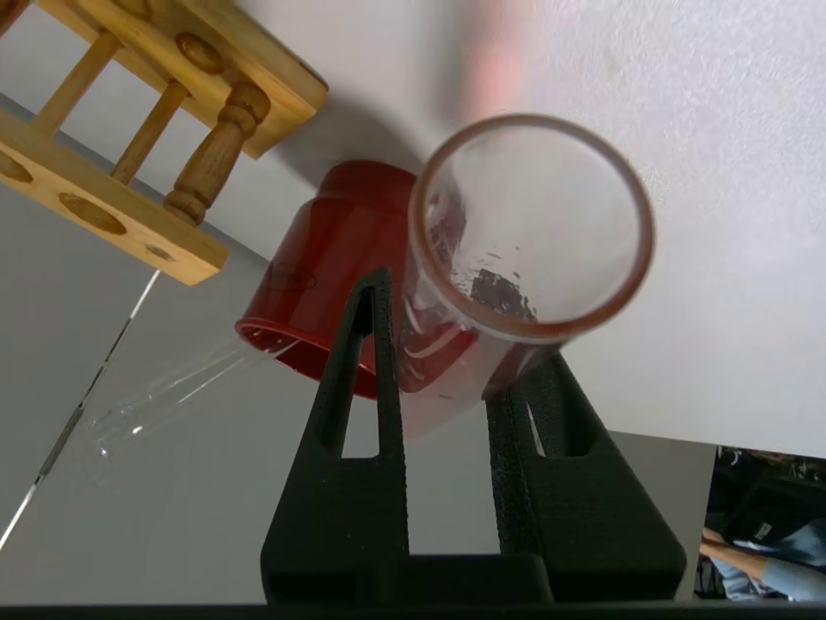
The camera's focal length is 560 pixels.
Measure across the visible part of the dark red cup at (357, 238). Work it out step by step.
True size ≈ 11.2 cm
Edge pixels: (288, 365), (397, 168)
Size in pixels = √((397 - 288)² + (365 - 168)²) = 225 px
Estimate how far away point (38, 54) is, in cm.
27.6
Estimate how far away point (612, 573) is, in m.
0.066
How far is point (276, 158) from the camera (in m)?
0.280
